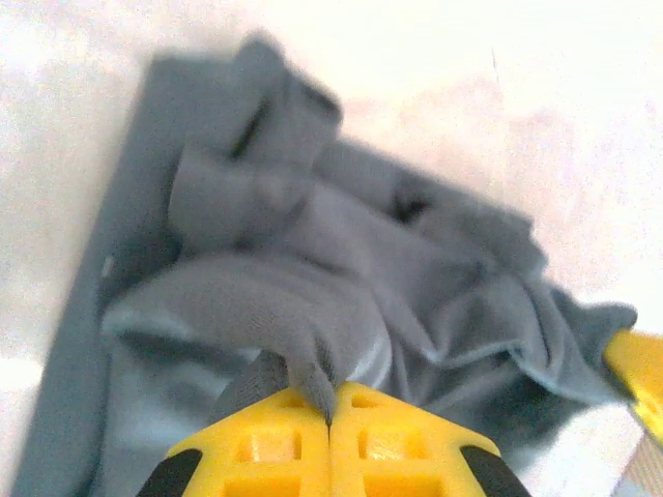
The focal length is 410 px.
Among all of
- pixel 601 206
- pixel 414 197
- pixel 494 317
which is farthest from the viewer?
pixel 601 206

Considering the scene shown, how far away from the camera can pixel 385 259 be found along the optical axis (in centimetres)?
18.3

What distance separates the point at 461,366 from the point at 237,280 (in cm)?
11.5

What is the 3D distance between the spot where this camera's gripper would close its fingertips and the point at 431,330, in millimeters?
103

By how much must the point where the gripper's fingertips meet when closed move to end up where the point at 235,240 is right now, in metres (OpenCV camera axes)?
(-0.034, -0.039, 0.059)

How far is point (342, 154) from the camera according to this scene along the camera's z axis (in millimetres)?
182

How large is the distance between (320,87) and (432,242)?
8.9cm

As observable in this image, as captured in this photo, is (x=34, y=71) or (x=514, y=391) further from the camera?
(x=514, y=391)

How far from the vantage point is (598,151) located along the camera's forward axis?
0.293 metres

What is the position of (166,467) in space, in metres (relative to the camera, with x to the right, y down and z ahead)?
(-0.023, 0.032, 0.059)

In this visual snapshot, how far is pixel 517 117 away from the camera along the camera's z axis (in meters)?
0.238

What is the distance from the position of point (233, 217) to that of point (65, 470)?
0.395 feet

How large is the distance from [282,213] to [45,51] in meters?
0.089

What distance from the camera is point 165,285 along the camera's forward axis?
132mm

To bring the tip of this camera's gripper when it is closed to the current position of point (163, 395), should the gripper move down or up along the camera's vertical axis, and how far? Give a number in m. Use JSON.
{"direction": "down", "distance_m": 0.020}

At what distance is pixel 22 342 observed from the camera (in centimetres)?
14.1

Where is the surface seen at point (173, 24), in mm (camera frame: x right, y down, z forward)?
(-52, -77, 137)

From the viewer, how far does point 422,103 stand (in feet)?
0.654

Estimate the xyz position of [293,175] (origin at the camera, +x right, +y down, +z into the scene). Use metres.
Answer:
(-0.012, -0.028, 0.156)

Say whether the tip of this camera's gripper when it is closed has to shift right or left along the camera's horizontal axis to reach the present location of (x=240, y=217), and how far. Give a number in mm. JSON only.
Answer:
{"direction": "left", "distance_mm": 32}

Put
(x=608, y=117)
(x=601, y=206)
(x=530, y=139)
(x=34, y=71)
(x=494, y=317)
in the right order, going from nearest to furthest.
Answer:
(x=34, y=71) < (x=494, y=317) < (x=530, y=139) < (x=608, y=117) < (x=601, y=206)

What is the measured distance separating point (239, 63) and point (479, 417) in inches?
7.42

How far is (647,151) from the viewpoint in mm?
330

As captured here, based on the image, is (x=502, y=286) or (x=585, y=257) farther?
(x=585, y=257)

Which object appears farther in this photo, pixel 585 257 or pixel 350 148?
pixel 585 257

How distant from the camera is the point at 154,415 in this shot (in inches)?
6.07

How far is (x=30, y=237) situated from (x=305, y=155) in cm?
10.0
